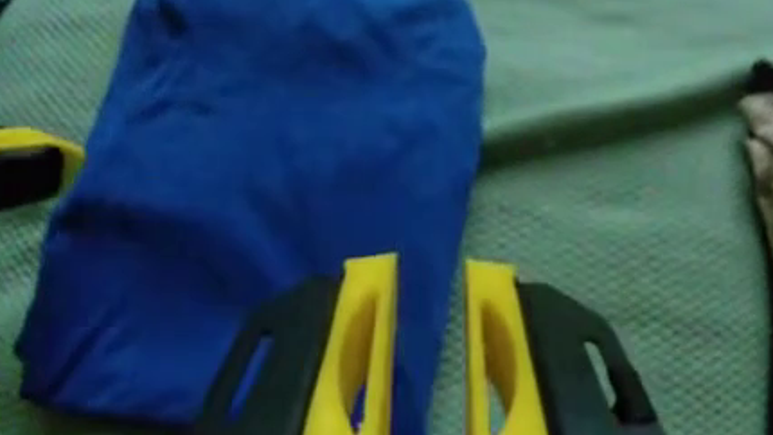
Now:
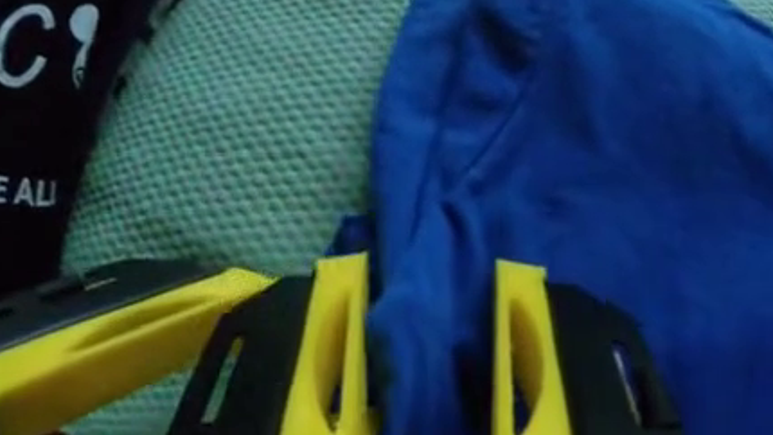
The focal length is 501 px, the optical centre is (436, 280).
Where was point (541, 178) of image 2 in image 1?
[195, 96]
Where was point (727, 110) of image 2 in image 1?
[322, 27]
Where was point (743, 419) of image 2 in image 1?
[348, 215]
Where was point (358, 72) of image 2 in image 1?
[96, 66]
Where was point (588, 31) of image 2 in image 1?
[227, 2]
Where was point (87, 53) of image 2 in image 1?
out of view
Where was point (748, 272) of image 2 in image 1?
[341, 121]
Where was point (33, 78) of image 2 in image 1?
out of view
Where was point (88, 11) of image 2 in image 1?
out of view
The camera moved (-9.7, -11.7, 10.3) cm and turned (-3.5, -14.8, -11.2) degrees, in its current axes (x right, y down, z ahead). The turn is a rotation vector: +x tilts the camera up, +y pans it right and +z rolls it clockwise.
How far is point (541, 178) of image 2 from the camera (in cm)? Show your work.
In image 1: (195, 96)
Lens distortion: too large to triangulate
Depth ≈ 21.2 cm
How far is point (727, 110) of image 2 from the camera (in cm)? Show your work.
In image 1: (322, 27)
Lens distortion: too large to triangulate
Depth ≈ 20.5 cm
